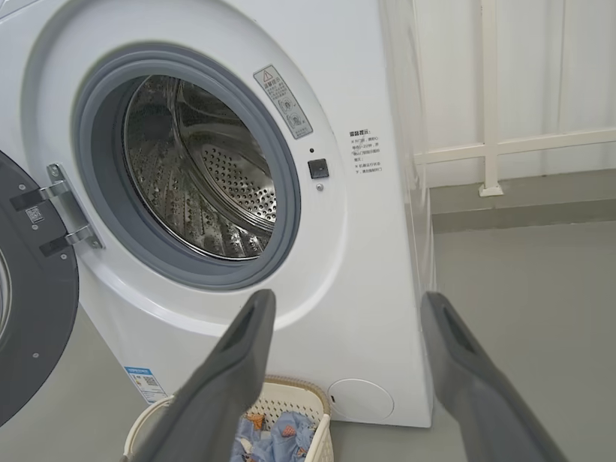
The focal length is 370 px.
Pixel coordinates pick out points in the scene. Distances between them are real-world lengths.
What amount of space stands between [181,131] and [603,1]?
1.103 m

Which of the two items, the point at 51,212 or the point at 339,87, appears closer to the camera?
the point at 339,87

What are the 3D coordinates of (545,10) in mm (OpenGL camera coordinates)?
(635, 595, -940)

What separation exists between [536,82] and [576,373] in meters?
0.820

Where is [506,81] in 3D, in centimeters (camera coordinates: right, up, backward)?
(58.2, 43.9, -104.5)

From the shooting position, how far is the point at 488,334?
734 millimetres

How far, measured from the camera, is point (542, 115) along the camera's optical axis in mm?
1049

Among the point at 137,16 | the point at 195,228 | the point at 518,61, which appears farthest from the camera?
the point at 518,61

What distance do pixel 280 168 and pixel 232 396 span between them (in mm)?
383

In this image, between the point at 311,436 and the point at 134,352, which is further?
the point at 134,352

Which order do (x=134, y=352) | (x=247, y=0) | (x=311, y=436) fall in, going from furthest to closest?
(x=134, y=352) → (x=311, y=436) → (x=247, y=0)

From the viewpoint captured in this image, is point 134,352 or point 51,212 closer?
point 51,212

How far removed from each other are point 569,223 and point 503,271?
325 mm

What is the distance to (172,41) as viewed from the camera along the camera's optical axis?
41.4cm

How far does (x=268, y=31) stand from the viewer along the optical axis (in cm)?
36.1

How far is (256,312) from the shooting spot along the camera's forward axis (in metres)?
0.089

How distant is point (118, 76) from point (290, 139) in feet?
0.728

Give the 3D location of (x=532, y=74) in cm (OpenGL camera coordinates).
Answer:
(64.3, 45.0, -101.5)

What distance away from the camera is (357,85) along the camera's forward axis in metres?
0.358

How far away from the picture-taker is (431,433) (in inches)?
22.46

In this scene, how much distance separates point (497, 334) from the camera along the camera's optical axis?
28.63 inches

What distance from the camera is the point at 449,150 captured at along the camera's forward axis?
3.614 ft

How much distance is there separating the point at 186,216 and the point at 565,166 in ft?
3.864
